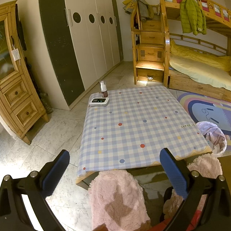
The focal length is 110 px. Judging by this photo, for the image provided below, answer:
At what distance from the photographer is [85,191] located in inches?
23.43

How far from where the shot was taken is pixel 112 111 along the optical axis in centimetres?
50.3

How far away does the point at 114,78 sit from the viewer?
6.144 feet

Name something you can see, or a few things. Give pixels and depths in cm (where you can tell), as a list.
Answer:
- trash bag (214,136)
- rainbow-striped rug (224,114)
- bench (133,124): 42.4 cm

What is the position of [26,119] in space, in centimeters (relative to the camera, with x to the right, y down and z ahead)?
(-91.1, 3.2, 87.7)

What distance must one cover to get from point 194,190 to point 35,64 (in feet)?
4.90

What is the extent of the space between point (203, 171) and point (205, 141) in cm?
14.8

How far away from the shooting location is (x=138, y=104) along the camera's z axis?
20.53 inches

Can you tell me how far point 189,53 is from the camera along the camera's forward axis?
1.69 metres

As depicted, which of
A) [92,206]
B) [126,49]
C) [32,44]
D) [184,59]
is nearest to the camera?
[92,206]

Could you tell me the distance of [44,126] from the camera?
1.14m

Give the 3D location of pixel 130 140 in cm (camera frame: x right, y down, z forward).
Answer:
(4.9, 8.5, 36.9)

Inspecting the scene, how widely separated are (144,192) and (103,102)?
58.4cm

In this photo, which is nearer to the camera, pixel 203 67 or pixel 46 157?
pixel 46 157

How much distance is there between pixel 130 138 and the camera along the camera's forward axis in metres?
0.38

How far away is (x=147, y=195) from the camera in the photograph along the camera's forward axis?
1.762ft

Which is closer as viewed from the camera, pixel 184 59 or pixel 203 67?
pixel 203 67

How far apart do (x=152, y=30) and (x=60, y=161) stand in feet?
8.41
